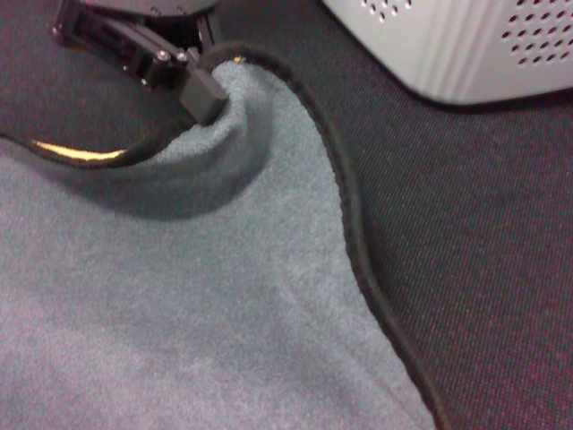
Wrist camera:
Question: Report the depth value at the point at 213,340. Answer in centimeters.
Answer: 26.0 centimetres

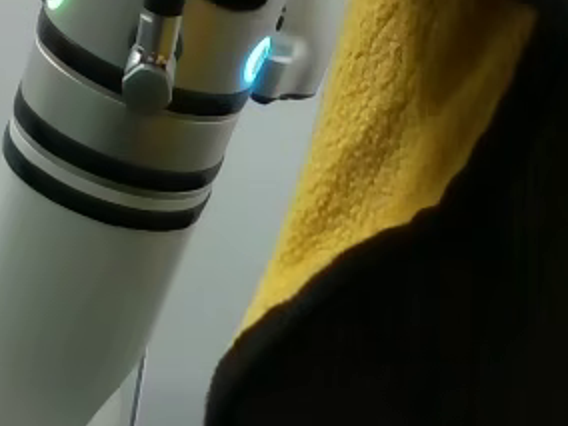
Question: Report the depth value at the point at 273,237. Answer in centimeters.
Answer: 76.7 centimetres

